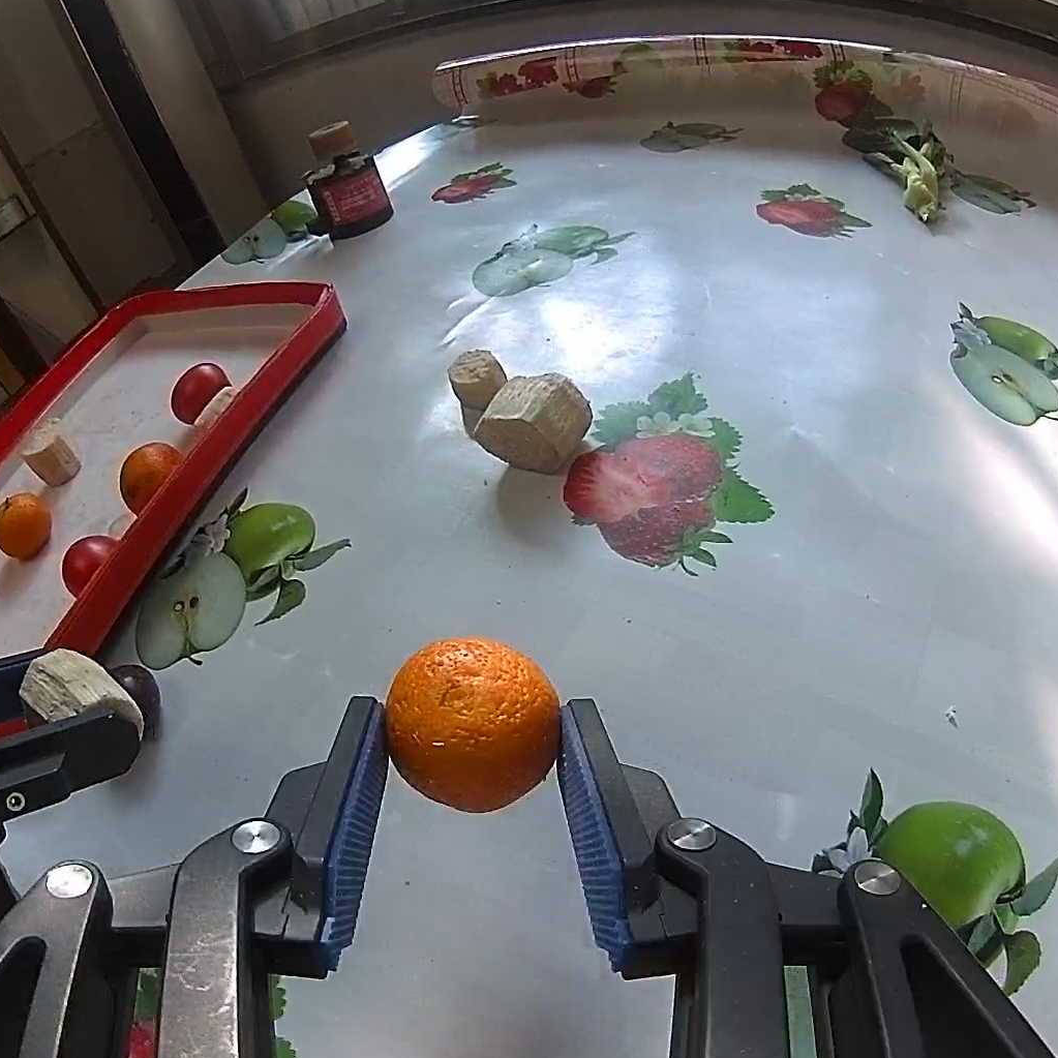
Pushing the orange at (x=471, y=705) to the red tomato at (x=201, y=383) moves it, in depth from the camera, farther
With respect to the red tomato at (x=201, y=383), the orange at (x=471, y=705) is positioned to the right in the frame.
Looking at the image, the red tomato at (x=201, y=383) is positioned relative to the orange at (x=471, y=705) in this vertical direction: up.
